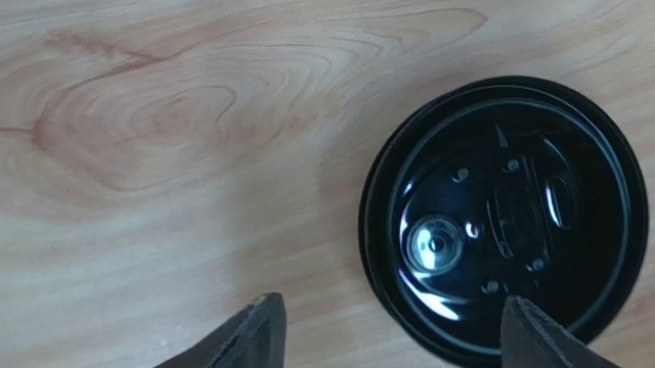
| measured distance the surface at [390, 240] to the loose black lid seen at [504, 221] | 4.1 cm. |
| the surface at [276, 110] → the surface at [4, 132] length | 8.4 cm. |
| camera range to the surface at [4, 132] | 21.8 cm. |
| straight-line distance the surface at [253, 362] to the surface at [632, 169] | 14.4 cm. |
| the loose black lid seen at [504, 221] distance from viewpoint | 21.3 cm. |
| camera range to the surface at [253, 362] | 11.4 cm. |
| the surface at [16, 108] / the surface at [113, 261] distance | 5.5 cm. |
